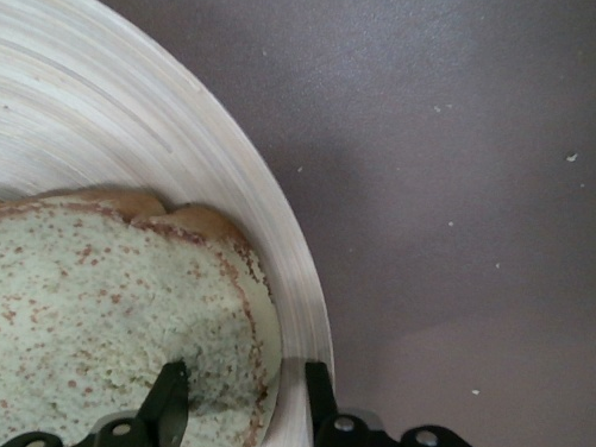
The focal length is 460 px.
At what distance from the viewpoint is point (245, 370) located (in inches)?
5.94

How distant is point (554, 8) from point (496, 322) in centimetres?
12.8

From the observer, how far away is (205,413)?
0.157 metres

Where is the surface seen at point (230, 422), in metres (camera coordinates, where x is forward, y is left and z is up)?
(0.157, 0.023, -0.068)

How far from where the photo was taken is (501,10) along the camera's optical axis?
177mm

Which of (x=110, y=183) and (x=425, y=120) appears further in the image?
(x=425, y=120)

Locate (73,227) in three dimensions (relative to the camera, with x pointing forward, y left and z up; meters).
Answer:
(0.147, 0.073, -0.001)

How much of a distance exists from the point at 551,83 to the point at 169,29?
15.0 cm

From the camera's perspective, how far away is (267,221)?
148 millimetres

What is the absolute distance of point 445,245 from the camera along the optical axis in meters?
0.196

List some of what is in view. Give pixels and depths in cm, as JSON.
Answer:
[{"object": "plate", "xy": [71, 88], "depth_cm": 14.4}, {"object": "bread", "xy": [48, 313], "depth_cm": 15.7}]

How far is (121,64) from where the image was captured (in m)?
0.136

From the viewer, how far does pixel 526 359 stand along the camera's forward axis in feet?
0.686

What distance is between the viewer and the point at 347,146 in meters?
0.185

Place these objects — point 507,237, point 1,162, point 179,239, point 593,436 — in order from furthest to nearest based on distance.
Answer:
point 593,436 → point 507,237 → point 1,162 → point 179,239

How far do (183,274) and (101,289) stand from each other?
0.102 feet

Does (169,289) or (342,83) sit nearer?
(169,289)
